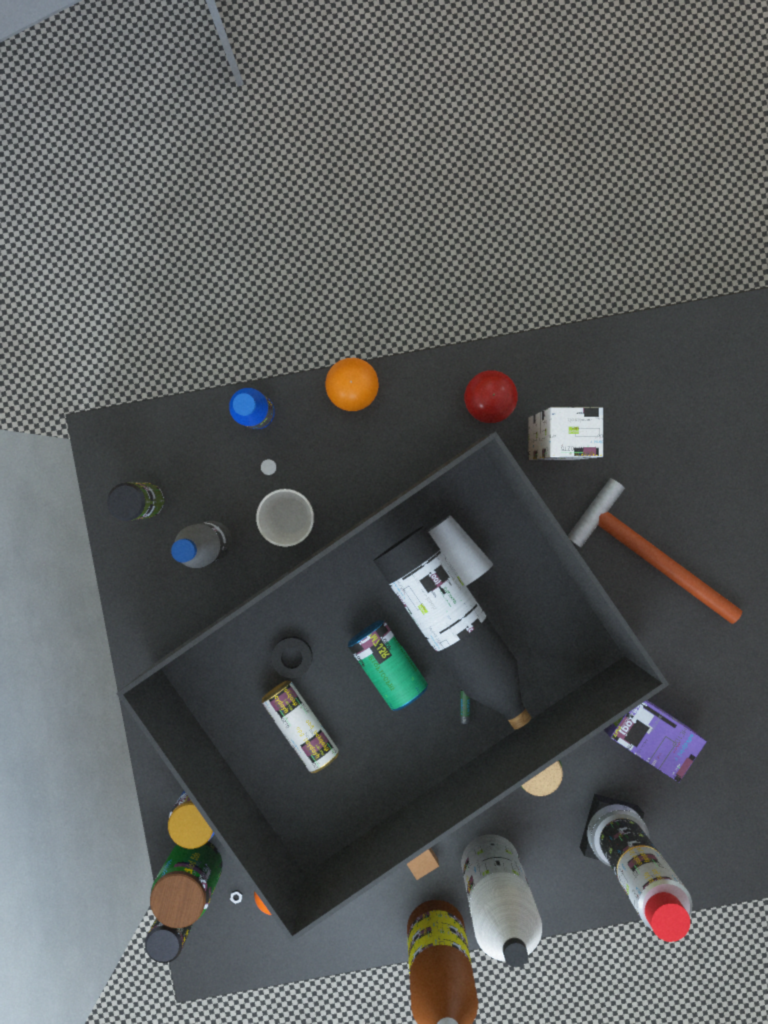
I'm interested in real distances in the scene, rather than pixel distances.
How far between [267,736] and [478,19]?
1585 mm

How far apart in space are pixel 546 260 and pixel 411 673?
1108mm

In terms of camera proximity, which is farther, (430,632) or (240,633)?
(240,633)

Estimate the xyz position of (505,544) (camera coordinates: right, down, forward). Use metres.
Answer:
(0.183, 0.049, 1.575)

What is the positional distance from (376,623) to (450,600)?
0.483ft

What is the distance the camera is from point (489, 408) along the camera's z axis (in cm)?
150.5

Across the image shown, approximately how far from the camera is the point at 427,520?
1574mm

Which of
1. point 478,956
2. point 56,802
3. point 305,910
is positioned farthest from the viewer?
point 478,956

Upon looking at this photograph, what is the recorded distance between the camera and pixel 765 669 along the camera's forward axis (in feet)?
5.194

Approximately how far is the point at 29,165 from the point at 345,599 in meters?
1.307

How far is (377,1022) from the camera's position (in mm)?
2298

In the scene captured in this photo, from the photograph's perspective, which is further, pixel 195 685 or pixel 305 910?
pixel 195 685

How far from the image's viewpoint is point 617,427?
5.160ft

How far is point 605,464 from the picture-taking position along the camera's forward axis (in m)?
1.574

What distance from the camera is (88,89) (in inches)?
88.21

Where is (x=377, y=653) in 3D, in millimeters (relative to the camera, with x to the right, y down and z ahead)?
(-9, 205, 1513)

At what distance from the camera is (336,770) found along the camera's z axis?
158.5 cm
